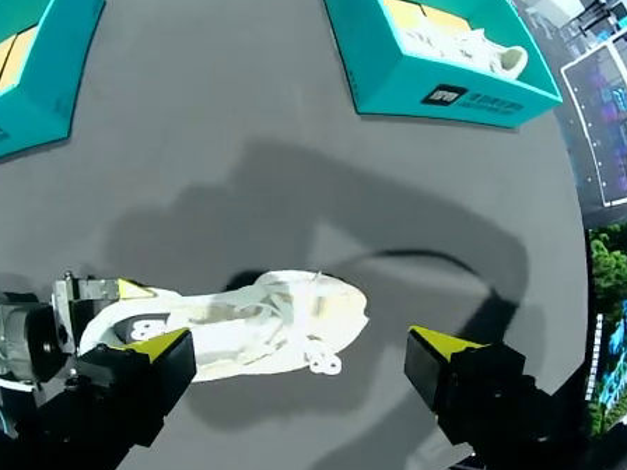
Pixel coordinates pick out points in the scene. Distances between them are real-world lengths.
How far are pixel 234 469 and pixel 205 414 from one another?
3.80 inches

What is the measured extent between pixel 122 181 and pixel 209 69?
19.1 cm

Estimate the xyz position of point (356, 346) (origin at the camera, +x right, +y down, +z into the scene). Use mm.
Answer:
(54, 139, 351)

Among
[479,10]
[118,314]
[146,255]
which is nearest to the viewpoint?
[118,314]

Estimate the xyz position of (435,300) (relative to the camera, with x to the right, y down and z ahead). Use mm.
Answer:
(172, 91, 385)

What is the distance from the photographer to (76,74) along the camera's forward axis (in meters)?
0.279

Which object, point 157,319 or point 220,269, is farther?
point 220,269

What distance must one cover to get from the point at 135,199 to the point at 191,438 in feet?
1.011

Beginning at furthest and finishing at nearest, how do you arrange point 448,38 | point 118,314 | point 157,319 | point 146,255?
point 448,38, point 146,255, point 157,319, point 118,314

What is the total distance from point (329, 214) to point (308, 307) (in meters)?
0.131

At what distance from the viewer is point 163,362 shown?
0.253 feet

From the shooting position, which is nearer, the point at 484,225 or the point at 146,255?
the point at 146,255

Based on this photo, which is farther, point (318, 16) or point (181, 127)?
point (318, 16)

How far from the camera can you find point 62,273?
271 millimetres

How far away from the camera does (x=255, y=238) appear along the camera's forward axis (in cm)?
33.8

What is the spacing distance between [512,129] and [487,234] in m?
0.251

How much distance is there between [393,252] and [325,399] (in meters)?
0.209

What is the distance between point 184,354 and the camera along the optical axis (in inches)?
3.68

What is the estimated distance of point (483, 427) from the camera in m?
0.059

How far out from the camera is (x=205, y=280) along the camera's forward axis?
0.318m

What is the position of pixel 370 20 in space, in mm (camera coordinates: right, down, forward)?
(73, -262, 289)

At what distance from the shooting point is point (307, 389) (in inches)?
13.00

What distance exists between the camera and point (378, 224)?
376mm
